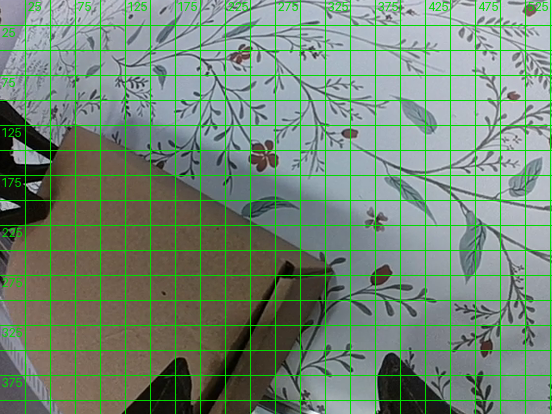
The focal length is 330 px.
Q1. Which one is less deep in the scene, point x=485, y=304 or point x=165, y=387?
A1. point x=165, y=387

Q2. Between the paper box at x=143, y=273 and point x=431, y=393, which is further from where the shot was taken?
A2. paper box at x=143, y=273

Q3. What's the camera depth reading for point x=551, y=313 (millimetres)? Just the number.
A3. 108

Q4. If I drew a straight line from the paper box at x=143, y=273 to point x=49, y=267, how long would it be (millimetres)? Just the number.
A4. 80

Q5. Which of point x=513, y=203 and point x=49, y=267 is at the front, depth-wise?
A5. point x=513, y=203

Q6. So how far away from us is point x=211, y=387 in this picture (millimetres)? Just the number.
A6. 109

